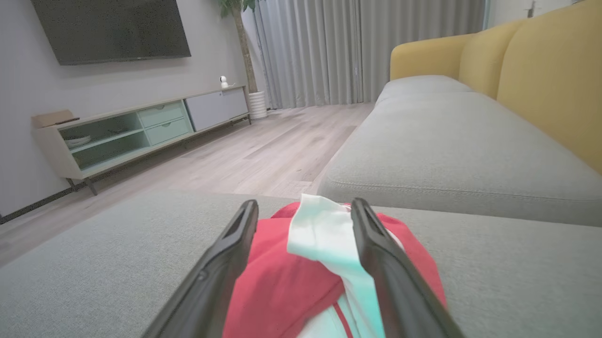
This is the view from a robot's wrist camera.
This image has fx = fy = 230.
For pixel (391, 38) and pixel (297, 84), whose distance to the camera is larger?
Pixel (297, 84)
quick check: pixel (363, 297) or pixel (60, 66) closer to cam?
Pixel (363, 297)
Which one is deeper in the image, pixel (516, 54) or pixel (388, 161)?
Pixel (516, 54)
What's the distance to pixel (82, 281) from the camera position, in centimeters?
27.9cm
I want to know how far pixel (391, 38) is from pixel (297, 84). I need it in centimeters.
144.8cm
